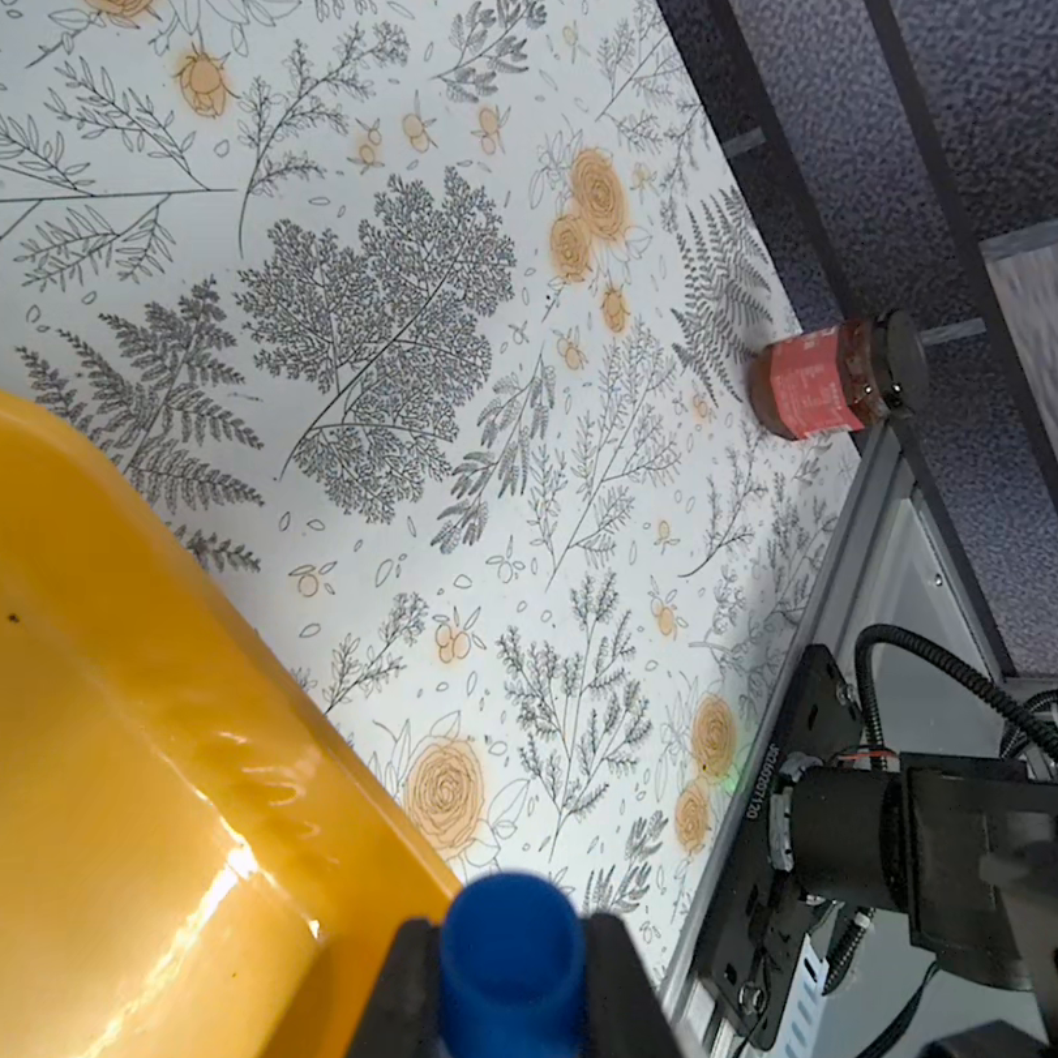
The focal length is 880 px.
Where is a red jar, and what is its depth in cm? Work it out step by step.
Pixel: (836, 380)
Opposite edges: (822, 329), (854, 431)
Apparent size = √((854 − 822)² + (431 − 329)²) = 107 px
Actual size ≈ 5.5 cm
Distance = focal length × actual size ÷ apparent size = 880 × 5.5 ÷ 107 = 45.2 cm
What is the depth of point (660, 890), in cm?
39.9
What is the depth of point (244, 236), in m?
0.300
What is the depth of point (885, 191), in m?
0.570
